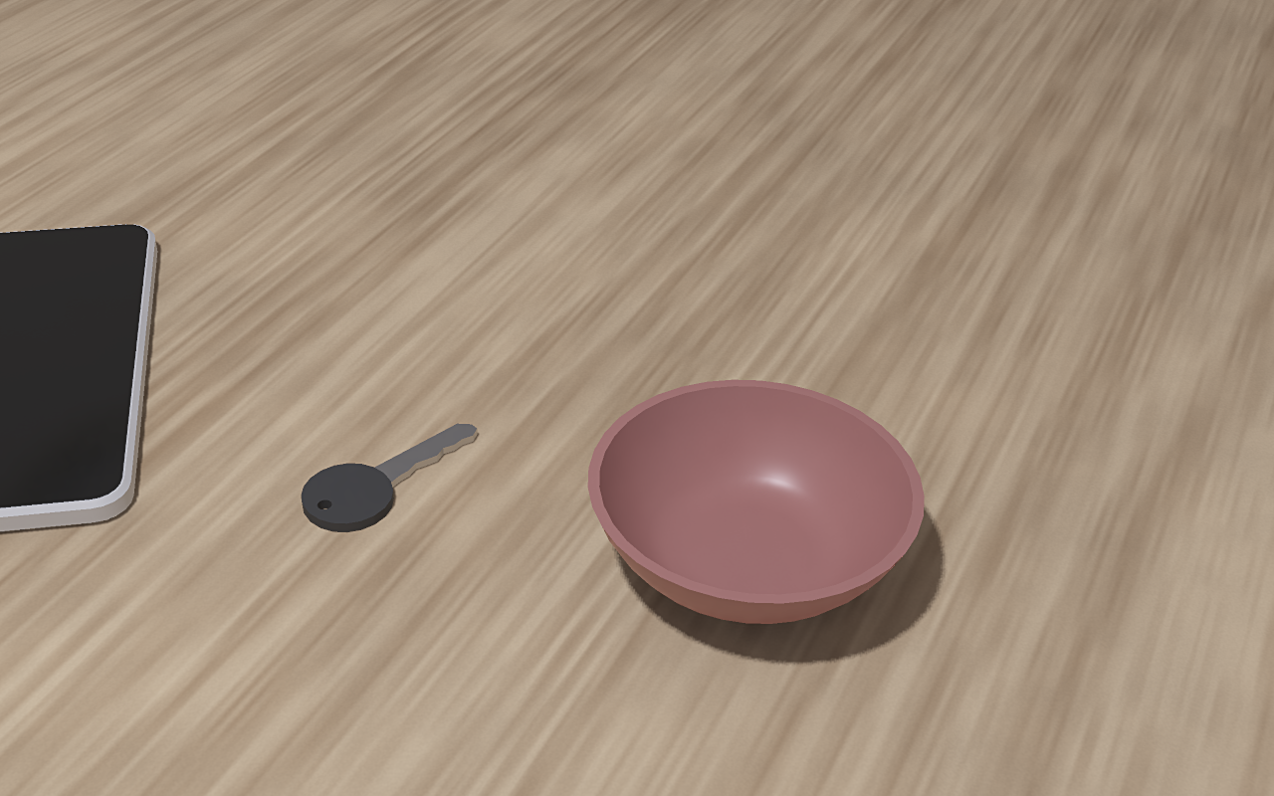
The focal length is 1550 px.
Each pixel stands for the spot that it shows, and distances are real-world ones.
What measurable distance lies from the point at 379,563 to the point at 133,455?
0.266 ft

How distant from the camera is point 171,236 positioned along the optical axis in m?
0.537

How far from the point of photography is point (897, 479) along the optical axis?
41.2 cm

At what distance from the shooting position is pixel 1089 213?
571 mm

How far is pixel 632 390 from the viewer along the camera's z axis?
0.478 m

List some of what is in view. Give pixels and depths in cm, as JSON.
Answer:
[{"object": "bowl", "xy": [754, 498], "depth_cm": 43.4}]

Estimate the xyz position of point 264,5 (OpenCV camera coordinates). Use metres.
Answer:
(-0.165, -0.174, 0.687)

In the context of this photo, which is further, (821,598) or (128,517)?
(128,517)

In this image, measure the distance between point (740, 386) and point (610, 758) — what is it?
0.386ft

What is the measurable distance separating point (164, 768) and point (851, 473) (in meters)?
0.193

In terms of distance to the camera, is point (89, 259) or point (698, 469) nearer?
point (698, 469)

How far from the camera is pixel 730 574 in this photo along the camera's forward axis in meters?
0.410

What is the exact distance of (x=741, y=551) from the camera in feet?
1.370

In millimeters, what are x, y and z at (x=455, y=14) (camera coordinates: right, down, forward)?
(-80, -170, 686)

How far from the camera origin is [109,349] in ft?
1.546

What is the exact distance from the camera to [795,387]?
17.16 inches

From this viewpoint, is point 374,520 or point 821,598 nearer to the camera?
point 821,598

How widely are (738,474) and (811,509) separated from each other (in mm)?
23
